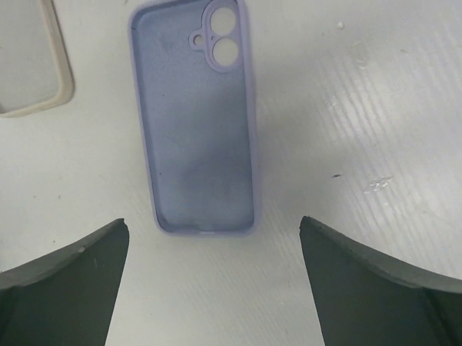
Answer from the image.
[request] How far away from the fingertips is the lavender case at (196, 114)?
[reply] 80 millimetres
